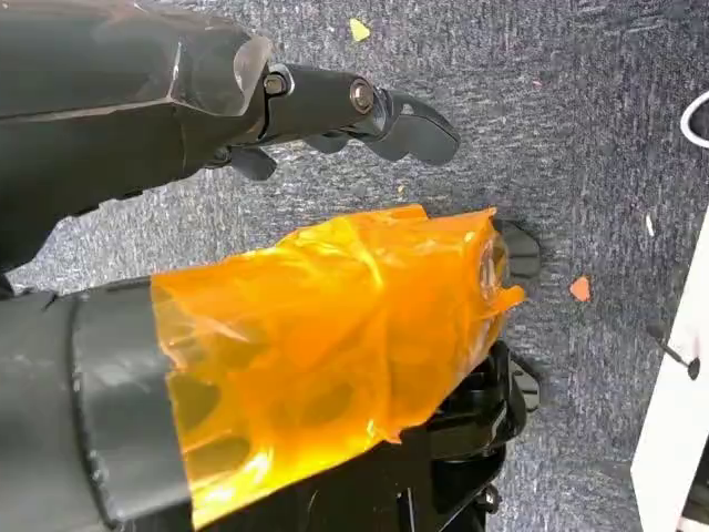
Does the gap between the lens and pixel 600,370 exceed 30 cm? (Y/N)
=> Y
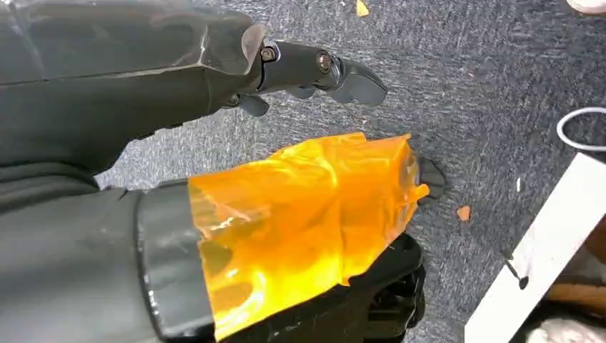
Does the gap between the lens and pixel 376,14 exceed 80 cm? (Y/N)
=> N
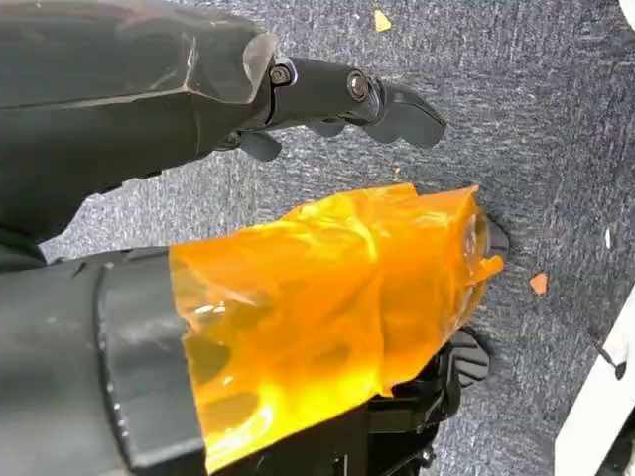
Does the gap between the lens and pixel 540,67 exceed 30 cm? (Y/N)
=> Y
